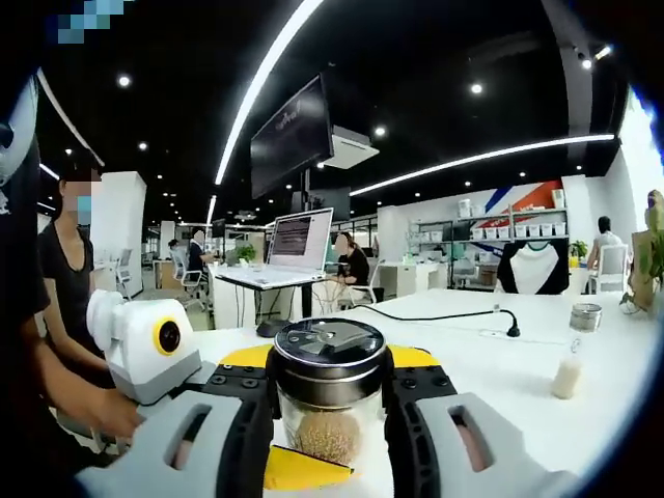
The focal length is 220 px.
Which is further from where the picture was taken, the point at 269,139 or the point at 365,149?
the point at 365,149

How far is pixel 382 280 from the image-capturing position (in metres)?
4.34

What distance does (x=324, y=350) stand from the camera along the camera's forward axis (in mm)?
91

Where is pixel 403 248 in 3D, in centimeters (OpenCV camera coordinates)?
(193.0, -0.2, 557.3)

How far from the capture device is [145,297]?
10.579 feet

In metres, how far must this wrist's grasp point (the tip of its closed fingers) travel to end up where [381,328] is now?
0.45

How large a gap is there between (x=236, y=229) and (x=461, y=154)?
6.20 meters

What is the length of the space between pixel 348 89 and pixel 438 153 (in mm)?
2325

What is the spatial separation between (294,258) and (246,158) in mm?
3974

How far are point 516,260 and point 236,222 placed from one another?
664.6cm

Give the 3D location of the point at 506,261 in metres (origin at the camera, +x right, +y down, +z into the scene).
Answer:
(0.980, 0.074, 0.921)

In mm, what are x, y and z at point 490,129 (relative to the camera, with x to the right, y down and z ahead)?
(2607, -1944, 2448)

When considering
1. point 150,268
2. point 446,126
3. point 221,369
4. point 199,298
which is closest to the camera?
point 221,369

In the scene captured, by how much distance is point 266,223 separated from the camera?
19.787 ft

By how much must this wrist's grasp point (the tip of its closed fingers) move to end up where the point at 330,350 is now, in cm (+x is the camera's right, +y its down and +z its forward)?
(-1.1, -1.0, -3.7)

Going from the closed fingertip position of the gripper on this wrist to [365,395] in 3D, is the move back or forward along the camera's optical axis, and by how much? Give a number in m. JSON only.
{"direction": "back", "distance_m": 0.045}

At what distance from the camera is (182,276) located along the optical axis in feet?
10.52

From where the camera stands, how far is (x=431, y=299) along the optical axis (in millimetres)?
840

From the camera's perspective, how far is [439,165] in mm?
3404

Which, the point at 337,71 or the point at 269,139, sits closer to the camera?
the point at 269,139

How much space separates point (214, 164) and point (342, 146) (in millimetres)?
2873

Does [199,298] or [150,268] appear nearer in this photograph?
[199,298]

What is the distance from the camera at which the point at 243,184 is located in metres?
5.12

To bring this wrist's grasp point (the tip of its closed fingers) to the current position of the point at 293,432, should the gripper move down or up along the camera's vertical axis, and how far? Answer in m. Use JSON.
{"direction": "down", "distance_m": 0.041}

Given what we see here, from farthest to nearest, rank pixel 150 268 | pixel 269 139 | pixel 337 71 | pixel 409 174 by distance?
pixel 150 268
pixel 409 174
pixel 337 71
pixel 269 139

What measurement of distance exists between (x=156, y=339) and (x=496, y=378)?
16.10 inches

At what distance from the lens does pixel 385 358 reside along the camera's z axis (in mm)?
91
